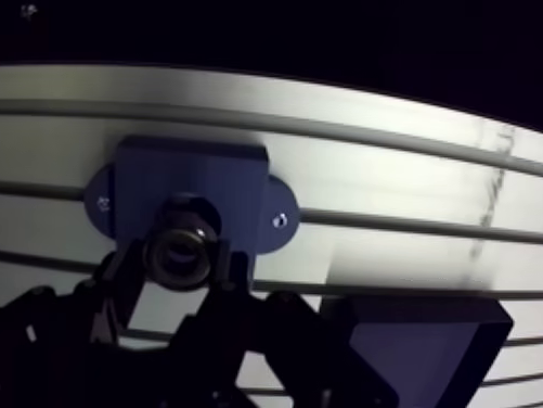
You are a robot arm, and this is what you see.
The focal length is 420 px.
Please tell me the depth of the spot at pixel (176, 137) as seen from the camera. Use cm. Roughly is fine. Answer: 21
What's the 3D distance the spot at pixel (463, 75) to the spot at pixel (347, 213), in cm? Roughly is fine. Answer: 78
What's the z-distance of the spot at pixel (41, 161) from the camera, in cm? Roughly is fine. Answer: 21
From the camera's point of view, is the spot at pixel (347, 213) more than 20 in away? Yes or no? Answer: No
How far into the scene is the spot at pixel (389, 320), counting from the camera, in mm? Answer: 237
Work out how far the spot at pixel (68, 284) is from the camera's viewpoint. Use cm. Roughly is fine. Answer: 24
